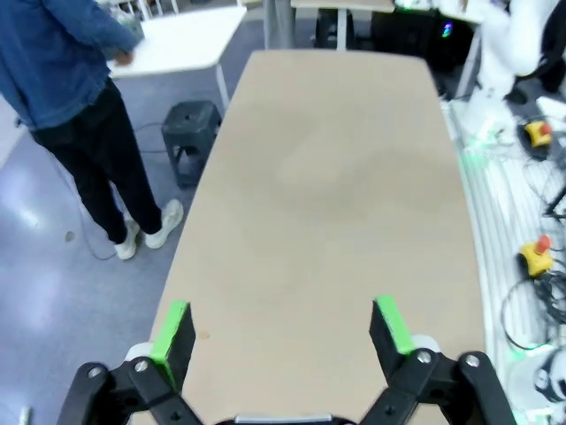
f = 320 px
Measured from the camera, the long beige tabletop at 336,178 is 68.4 cm away.
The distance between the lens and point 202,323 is 53.3 cm.
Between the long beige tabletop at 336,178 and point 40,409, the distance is 189.3 cm.
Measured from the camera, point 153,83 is 256.5 cm away.
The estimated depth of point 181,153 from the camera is 183.8 cm.
